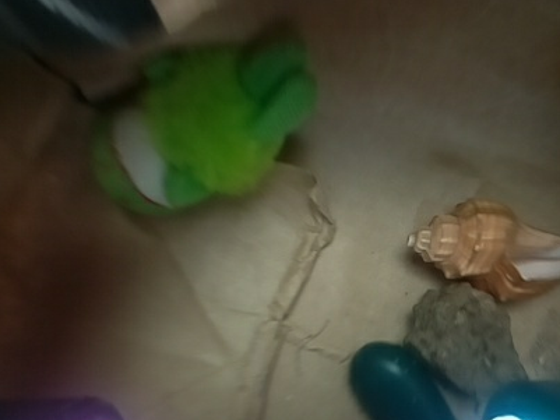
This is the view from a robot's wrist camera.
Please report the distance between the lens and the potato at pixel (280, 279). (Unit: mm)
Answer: There isn't a potato in this view.
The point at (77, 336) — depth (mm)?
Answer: It's 156mm away.
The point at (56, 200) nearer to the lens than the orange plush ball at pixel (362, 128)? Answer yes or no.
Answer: This photo doesn't show any orange plush ball.
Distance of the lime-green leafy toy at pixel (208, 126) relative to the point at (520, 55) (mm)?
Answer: Roughly 92mm in a straight line.
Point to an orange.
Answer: I can't see the orange here.
